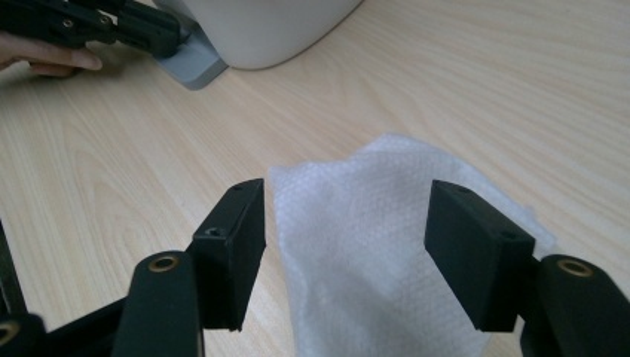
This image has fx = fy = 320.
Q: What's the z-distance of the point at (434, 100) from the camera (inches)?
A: 8.2 in
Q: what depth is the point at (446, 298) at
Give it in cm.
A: 14.7 cm
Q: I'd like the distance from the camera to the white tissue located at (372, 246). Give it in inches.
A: 6.3 in
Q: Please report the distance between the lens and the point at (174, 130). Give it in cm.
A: 24.1 cm
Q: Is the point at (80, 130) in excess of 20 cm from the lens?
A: Yes
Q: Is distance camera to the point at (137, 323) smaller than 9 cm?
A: Yes
